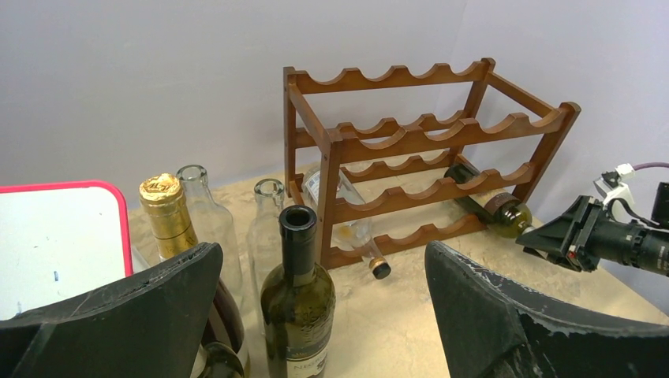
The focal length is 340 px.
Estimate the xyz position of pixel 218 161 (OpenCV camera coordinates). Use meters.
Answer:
(-0.248, -0.064, 0.691)

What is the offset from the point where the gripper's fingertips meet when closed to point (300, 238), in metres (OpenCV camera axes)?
(-0.022, 0.011, 0.115)

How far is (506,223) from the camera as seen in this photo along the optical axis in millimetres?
607

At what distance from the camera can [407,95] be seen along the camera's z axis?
0.835 m

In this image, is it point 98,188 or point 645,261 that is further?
point 645,261

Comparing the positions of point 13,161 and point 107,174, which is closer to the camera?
point 13,161

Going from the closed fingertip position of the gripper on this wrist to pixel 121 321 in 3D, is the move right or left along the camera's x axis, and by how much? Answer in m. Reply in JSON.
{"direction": "left", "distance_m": 0.045}

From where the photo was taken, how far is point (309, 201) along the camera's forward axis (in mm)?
651

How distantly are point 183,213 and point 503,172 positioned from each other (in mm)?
775

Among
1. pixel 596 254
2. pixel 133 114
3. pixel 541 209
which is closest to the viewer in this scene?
pixel 596 254

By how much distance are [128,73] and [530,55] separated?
2.444ft

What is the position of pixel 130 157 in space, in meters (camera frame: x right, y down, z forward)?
(-0.370, -0.062, 0.594)

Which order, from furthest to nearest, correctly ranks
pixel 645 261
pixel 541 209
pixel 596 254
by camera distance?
pixel 541 209 > pixel 596 254 > pixel 645 261

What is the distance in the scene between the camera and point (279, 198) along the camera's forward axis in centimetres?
34.2

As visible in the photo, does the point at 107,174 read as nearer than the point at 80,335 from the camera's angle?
No

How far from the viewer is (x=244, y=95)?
2.081ft

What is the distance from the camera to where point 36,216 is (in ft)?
1.008

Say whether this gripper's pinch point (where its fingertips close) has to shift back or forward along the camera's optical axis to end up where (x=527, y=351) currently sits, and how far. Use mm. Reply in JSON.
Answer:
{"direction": "back", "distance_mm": 81}

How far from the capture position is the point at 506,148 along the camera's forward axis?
79.9cm

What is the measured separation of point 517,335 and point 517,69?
0.791 metres

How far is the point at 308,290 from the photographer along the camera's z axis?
0.309 metres

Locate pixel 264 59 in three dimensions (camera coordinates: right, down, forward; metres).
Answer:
(-0.136, -0.241, 0.613)

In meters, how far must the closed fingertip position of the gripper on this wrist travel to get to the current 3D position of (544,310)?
0.091

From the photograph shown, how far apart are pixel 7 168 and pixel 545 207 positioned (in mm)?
998

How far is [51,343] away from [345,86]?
58.4 cm

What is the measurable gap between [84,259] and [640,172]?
2.665 ft

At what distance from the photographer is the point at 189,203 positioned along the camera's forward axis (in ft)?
1.174
